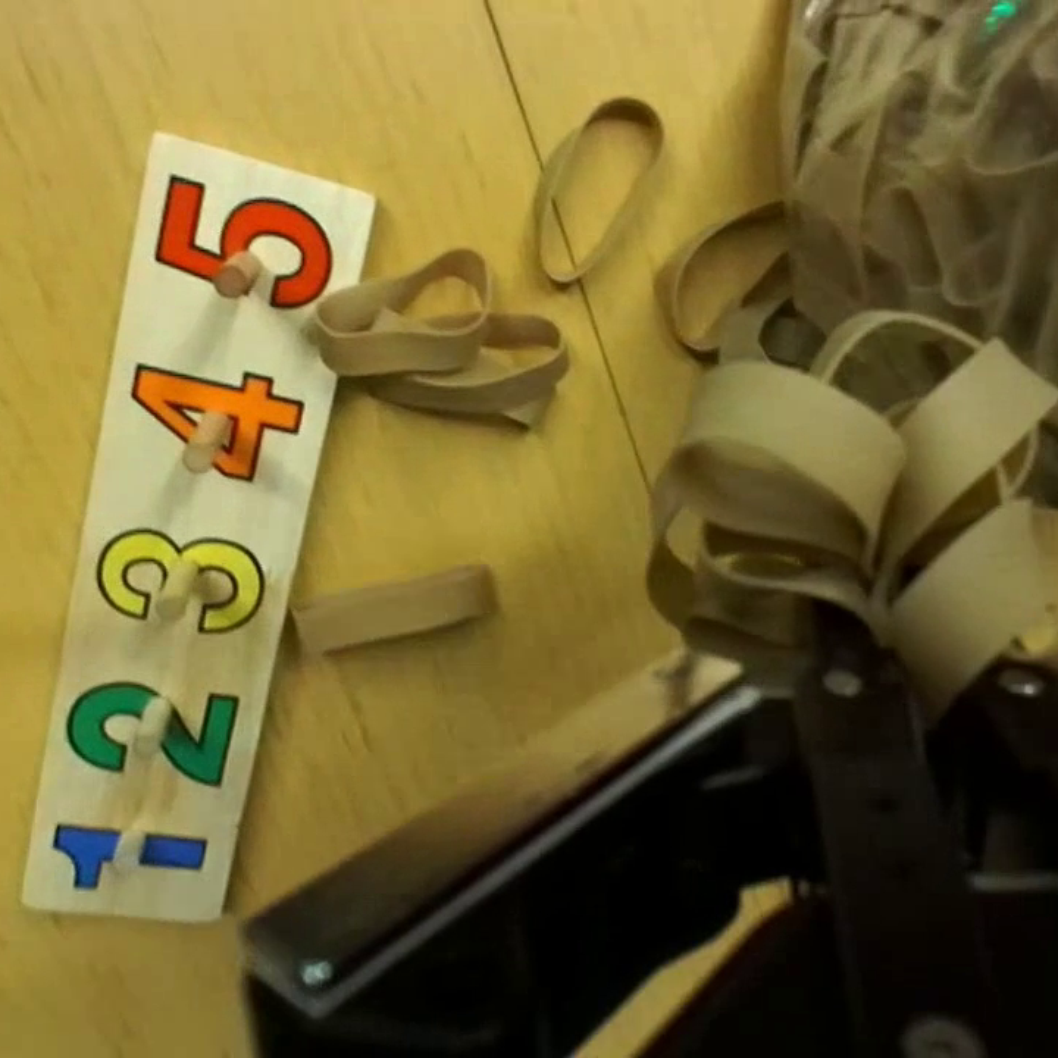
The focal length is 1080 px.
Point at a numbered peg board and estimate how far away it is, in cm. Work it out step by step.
Pixel: (212, 357)
Edges: (115, 914), (265, 164)
Apparent size = √((265 - 115)² + (914 - 164)²) = 765 px
Physical size ≈ 21.4 cm
Depth = focal length · physical size / apparent size = 1080 · 21.4 / 765 = 30.2 cm
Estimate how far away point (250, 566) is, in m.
0.293
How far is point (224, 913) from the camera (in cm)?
33.0
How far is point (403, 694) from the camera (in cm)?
32.7
